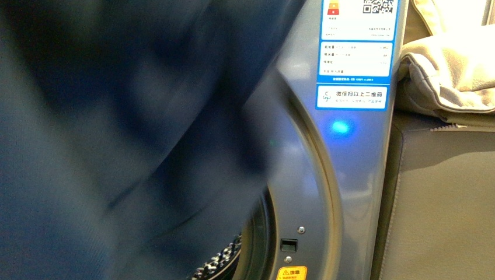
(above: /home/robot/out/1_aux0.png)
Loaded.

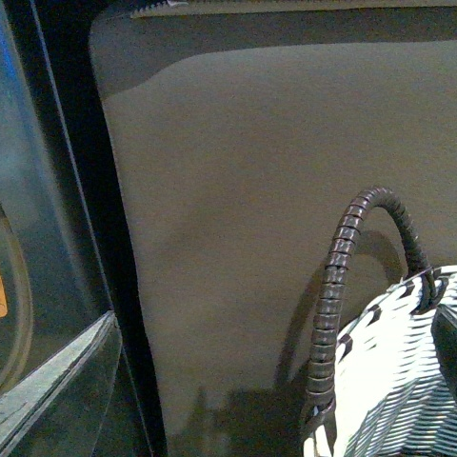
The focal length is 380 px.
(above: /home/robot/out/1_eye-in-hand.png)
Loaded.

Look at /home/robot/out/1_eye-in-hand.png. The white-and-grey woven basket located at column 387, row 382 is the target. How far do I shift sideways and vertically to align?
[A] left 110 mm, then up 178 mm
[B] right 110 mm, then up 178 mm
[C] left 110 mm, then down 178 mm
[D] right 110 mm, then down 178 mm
D
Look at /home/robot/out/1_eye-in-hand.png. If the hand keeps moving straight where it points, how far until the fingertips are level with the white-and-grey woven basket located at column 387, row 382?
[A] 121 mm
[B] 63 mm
A
